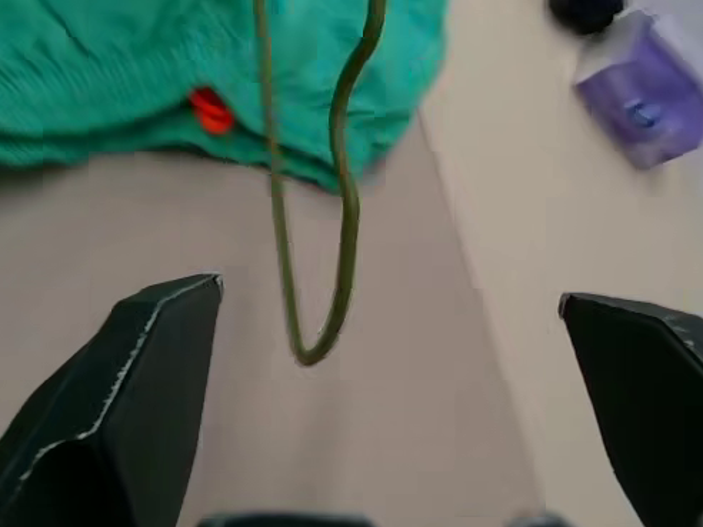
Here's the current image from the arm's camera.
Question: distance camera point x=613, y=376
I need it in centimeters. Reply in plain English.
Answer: It's about 8.6 centimeters away.

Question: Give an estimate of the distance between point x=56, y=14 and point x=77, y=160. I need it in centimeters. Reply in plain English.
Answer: Close to 6.0 centimeters.

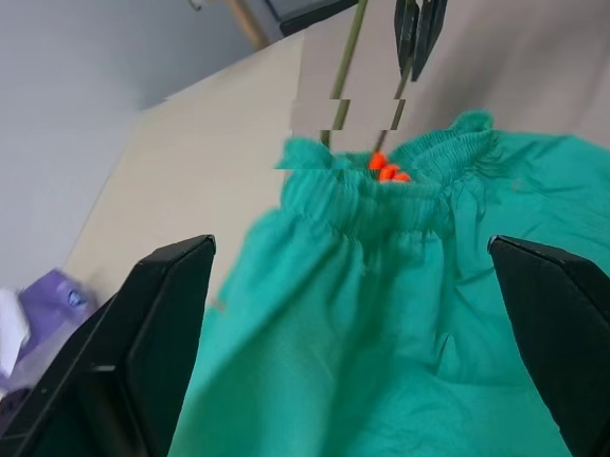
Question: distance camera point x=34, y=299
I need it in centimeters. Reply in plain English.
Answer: It's about 47.0 centimeters away.

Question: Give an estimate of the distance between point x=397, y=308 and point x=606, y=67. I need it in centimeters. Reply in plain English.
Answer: Close to 28.3 centimeters.

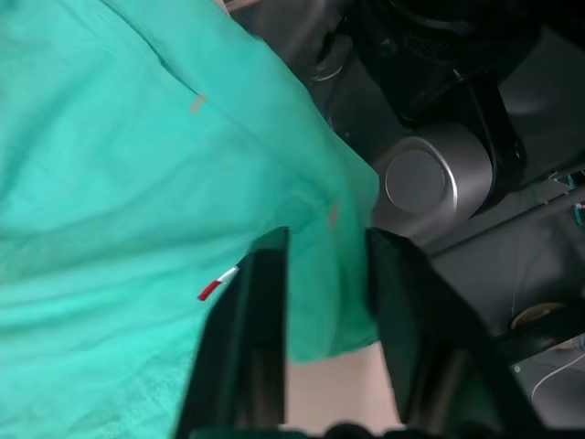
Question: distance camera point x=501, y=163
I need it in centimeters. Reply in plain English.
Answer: It's about 28.6 centimeters away.

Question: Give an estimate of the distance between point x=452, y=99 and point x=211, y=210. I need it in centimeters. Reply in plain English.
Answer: Close to 21.8 centimeters.

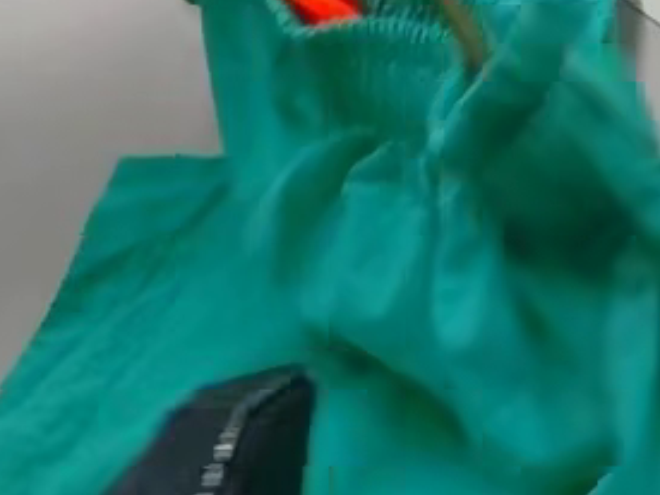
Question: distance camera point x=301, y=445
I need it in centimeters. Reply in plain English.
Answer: It's about 9.4 centimeters away.

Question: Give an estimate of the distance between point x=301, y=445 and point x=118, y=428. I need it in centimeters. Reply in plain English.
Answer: Close to 20.6 centimeters.

